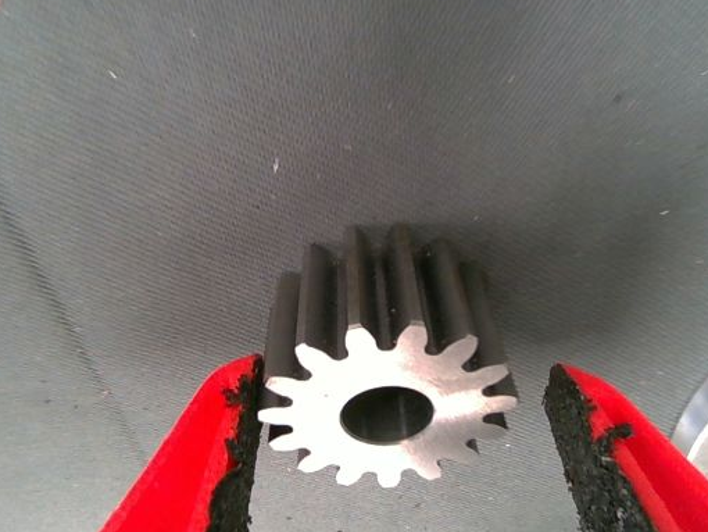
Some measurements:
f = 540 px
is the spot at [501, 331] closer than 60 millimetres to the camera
no
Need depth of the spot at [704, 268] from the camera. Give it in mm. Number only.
102
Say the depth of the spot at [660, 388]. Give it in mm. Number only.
124
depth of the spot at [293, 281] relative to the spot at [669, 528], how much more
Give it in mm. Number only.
34
